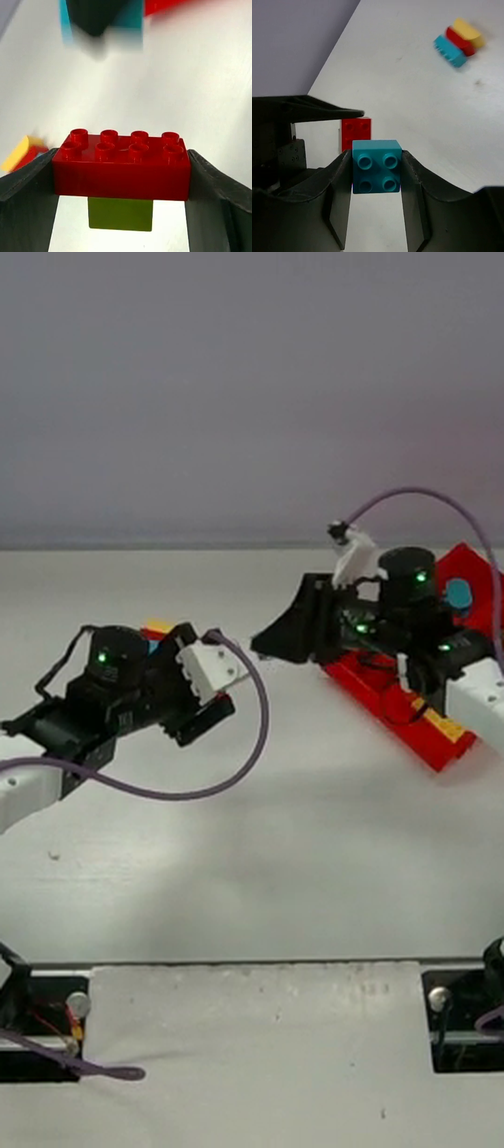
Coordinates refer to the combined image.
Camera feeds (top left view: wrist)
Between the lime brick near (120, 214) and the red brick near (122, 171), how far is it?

roughly 1.0 inches

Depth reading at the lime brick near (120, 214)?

roughly 5.1 inches

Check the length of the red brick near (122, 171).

roughly 2.5 inches

